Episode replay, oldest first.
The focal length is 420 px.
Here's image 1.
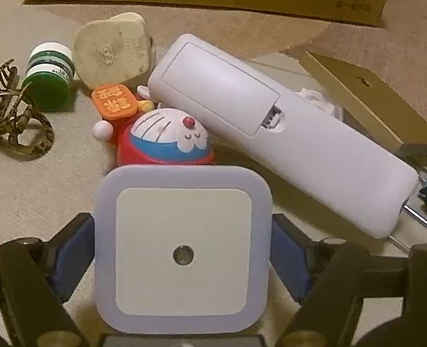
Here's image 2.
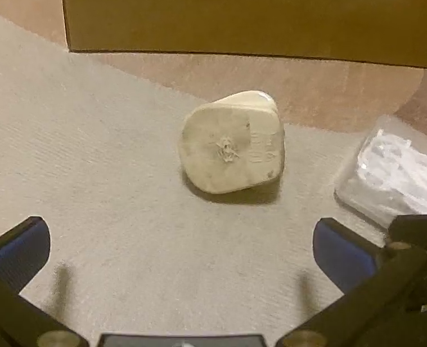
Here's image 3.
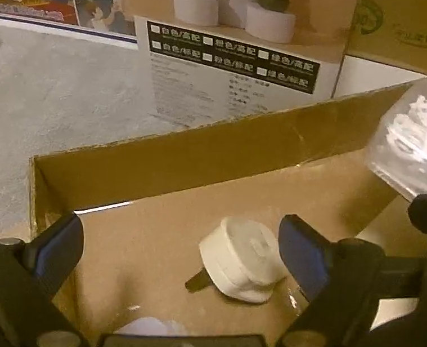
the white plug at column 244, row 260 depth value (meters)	0.207
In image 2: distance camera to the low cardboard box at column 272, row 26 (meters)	0.270
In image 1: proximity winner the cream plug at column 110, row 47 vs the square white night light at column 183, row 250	square white night light
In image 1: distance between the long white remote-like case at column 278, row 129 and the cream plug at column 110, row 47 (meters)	0.117
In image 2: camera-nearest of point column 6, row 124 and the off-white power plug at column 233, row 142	off-white power plug at column 233, row 142
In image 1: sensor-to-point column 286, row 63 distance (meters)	0.306
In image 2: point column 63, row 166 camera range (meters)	0.212
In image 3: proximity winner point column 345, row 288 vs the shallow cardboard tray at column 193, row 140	point column 345, row 288
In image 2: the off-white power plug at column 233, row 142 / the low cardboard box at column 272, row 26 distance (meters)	0.117
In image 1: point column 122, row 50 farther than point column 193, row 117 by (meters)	0.035
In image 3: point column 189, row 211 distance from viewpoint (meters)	0.270
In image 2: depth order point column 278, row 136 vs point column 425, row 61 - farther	point column 425, row 61
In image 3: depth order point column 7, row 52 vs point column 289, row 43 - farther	point column 7, row 52
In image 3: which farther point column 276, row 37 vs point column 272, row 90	point column 272, row 90
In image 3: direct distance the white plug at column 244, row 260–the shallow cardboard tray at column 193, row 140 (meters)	0.074
